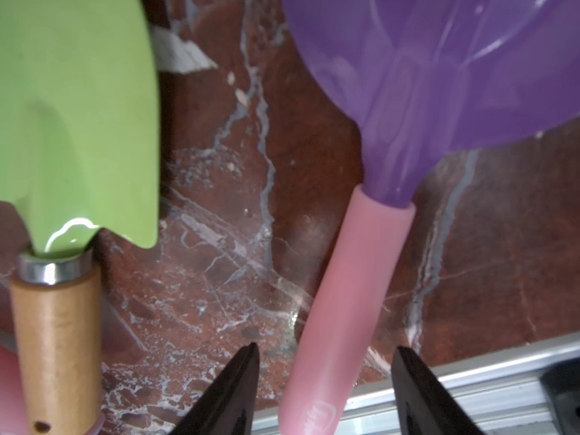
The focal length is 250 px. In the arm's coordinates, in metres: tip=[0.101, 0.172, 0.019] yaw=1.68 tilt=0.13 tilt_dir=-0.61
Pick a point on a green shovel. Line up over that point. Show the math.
Green shovel: at (70, 109)
Going straight down, the gripper lands at: (325, 356)
Error right in the picture ~ -0.072 m
Error up in the picture ~ 0.080 m
Picture right, in the arm's axes = (cos(yaw), sin(yaw)) = (cos(1.68), sin(1.68)) = (-0.109, 0.994)
Picture up, in the arm's axes = (-sin(yaw), cos(yaw)) = (-0.994, -0.109)
Move = error right * picture right + error up * picture up = -0.072 * (-0.109, 0.994) + 0.080 * (-0.994, -0.109) = (-0.072, -0.080) m
Goal = tip + move = (0.101, 0.172) + (-0.072, -0.080) = (0.029, 0.092) m
Distance to move = sqrt((-0.072)**2 + (-0.080)**2) = 0.108 m
Lined up to begin with (within 0.02 m)? 0.108 >= 0.02, so no
